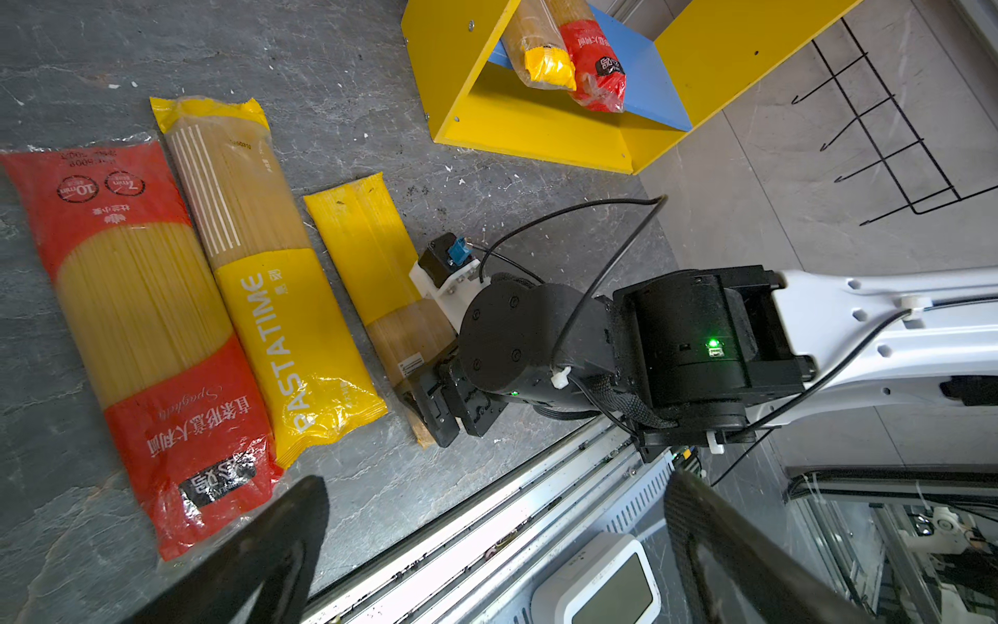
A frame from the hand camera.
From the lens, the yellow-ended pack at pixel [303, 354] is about 29cm away.
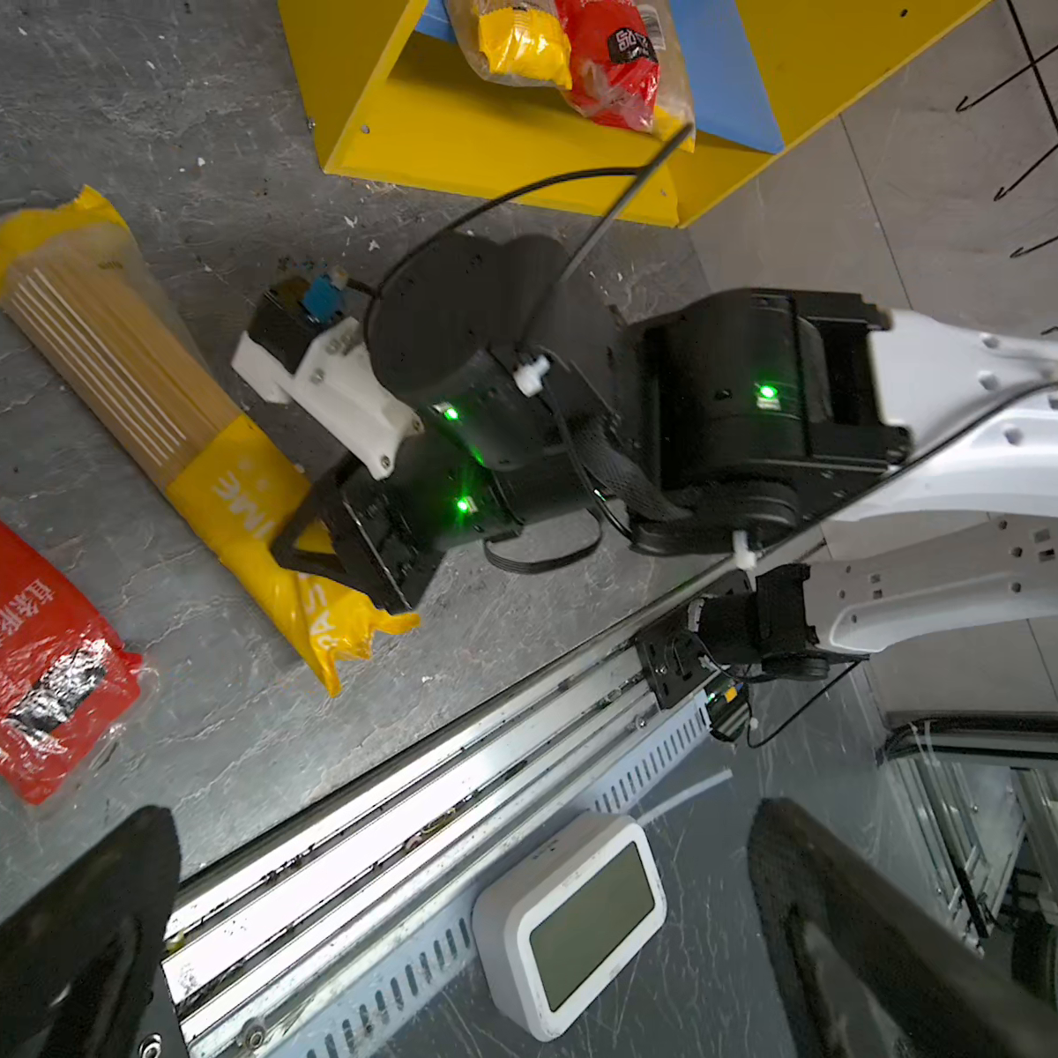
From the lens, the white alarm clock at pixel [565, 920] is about 39cm away.
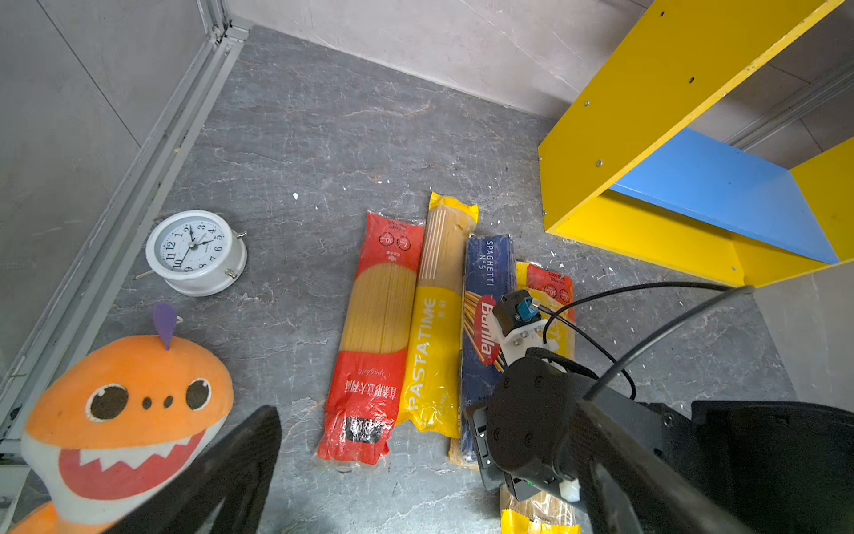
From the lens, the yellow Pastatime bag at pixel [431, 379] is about 36cm away.
